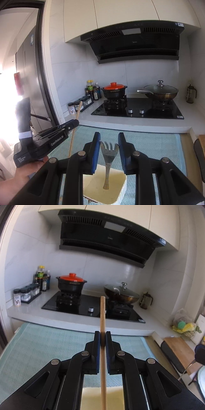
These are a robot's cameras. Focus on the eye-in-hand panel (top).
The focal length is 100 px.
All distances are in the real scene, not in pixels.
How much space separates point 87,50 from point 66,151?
114.3 cm

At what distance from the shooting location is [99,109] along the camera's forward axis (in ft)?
2.884

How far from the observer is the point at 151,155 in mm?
381

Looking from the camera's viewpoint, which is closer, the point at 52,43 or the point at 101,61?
the point at 52,43

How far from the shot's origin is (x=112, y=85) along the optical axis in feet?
2.823

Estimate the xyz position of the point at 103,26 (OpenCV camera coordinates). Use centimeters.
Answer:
(-0.4, -60.7, 59.9)

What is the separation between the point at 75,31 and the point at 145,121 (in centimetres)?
95.8

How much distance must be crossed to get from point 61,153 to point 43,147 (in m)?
0.480

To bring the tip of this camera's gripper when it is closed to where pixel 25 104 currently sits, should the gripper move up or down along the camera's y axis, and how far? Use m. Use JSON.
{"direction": "up", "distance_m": 0.044}

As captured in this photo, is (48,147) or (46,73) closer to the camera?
(48,147)

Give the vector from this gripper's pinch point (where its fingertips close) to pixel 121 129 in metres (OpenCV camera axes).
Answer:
(0.114, 0.135, 0.495)

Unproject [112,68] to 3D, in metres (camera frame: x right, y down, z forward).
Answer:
(0.111, -0.395, 1.083)

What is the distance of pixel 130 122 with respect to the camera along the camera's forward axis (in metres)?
0.602

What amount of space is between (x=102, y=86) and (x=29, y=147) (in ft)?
3.746

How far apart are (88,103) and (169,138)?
82.9 centimetres

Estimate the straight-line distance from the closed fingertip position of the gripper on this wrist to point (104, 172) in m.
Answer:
0.238

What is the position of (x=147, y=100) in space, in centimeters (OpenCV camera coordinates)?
(44.3, -2.1, 89.2)

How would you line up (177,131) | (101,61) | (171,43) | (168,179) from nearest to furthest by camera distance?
(168,179), (177,131), (171,43), (101,61)

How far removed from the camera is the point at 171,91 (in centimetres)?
57.5

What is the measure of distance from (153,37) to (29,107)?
3.078ft

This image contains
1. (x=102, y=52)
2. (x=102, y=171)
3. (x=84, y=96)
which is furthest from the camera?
(x=84, y=96)

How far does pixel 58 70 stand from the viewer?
30.25 inches

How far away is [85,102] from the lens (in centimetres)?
97.7

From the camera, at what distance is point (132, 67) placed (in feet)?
3.208

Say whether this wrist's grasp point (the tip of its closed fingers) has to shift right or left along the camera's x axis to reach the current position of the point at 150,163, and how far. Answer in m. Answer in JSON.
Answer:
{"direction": "right", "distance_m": 0.029}

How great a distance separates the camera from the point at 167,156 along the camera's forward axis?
34.1 cm

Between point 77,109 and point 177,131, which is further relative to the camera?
point 77,109
